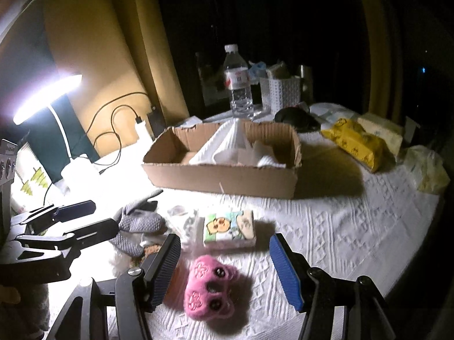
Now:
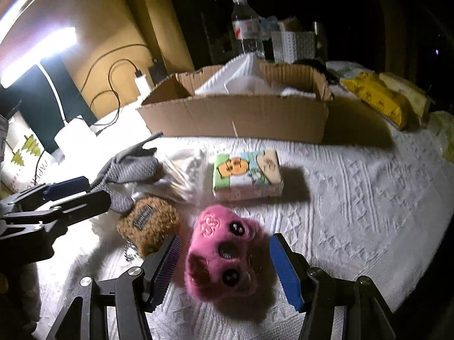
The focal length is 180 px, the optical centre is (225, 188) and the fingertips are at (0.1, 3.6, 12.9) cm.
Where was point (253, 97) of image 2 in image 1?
[235, 168]
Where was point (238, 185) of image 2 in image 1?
[222, 239]
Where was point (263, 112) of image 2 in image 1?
[244, 177]
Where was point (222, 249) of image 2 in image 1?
[210, 286]
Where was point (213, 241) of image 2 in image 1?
[203, 281]
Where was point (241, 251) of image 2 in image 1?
[223, 287]
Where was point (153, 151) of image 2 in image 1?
[155, 205]
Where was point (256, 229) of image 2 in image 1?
[234, 272]
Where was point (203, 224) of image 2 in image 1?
[196, 269]
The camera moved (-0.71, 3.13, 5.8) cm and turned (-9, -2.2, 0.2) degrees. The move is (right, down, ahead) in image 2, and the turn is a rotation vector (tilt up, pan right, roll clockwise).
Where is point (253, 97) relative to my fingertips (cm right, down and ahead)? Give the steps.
Same point in image 1: (235, 168)
Lens distortion: too large to triangulate
Depth ≈ 16.8 cm
Right of the camera ≈ 3.0 cm
Down from the camera ≈ -9.5 cm
Offset = (right, down, depth) - fingertips = (3.0, -9.5, 16.8) - (0.1, 3.6, 12.9) = (2.9, -13.1, 3.9) cm
Between the fingers? no
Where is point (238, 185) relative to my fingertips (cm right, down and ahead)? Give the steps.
Same point in image 1: (222, 239)
Lens distortion: too large to triangulate
Depth ≈ 15.7 cm
Right of the camera = (x - centre x) × depth / focal length = (238 - 225) × 15.7 / 180 = 1.1 cm
Down from the camera = (y - centre y) × depth / focal length = (185 - 188) × 15.7 / 180 = -0.3 cm
Offset = (right, down, depth) - fingertips = (1.1, -0.3, 15.7) - (0.1, 3.6, 12.9) = (1.0, -3.9, 2.8) cm
Between the fingers? no
